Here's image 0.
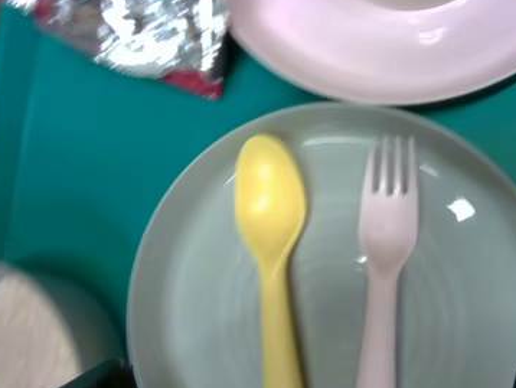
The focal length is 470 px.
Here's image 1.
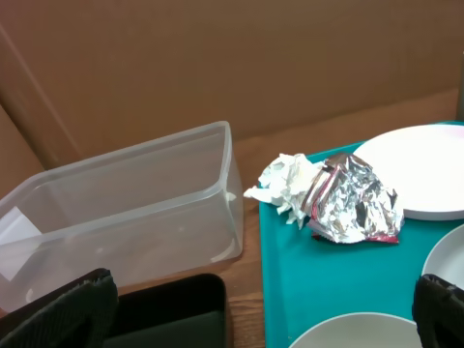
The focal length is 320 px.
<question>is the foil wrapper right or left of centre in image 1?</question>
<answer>right</answer>
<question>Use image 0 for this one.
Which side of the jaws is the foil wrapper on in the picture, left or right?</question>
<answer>left</answer>
